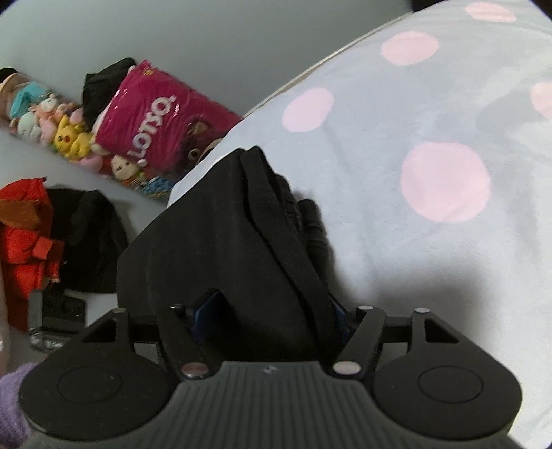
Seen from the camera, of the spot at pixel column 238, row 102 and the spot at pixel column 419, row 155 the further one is the spot at pixel column 238, row 102.
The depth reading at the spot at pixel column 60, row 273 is 76 centimeters.
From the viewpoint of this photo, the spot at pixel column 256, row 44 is 81 centimeters away.
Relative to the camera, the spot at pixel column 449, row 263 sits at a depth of 14 centimeters.
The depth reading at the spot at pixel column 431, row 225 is 15 centimeters.
